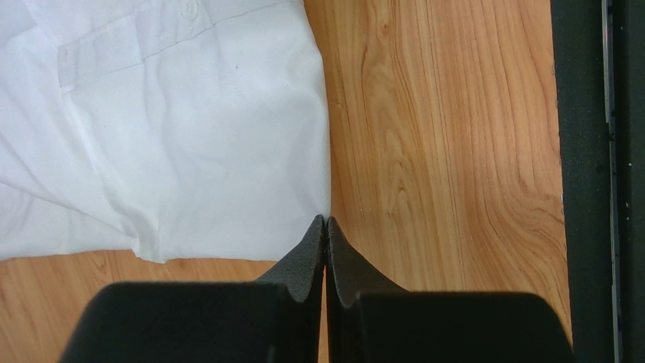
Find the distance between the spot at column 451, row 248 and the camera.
Approx. 7.6 in
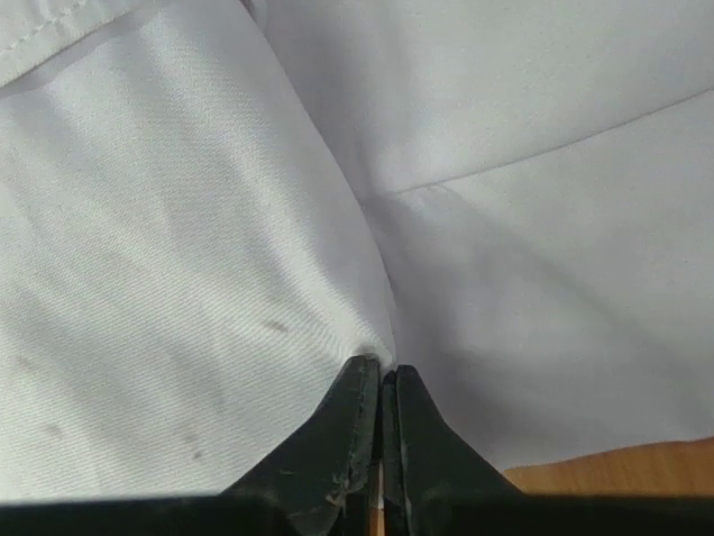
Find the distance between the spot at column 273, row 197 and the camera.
Approx. 6.0 in
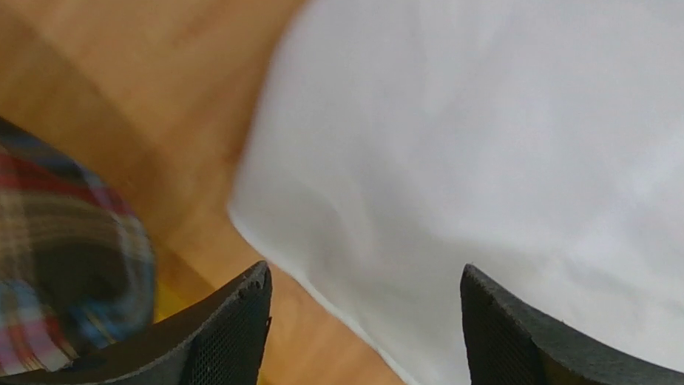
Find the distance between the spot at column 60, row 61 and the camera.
Approx. 11.8 in
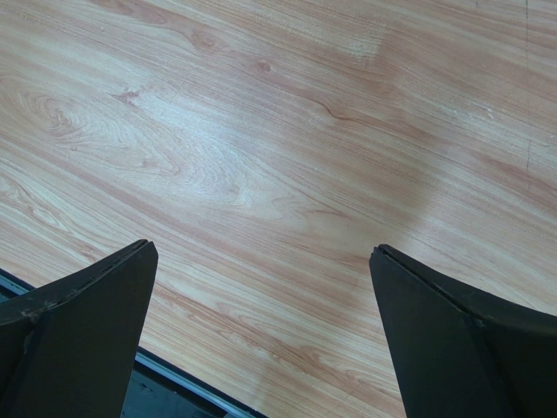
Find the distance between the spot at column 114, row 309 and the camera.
Approx. 4.3 in
